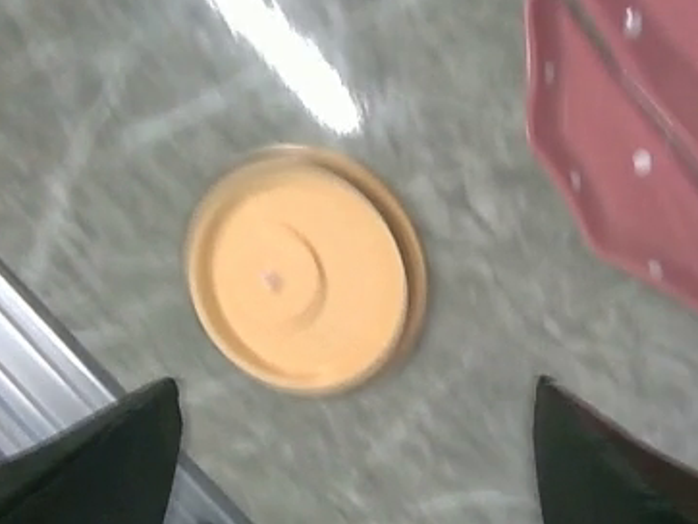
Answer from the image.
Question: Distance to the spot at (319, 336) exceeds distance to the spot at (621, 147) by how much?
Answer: ~2.4 in

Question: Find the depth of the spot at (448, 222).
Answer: ~12.8 in

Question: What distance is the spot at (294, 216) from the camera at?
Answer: ~13.3 in

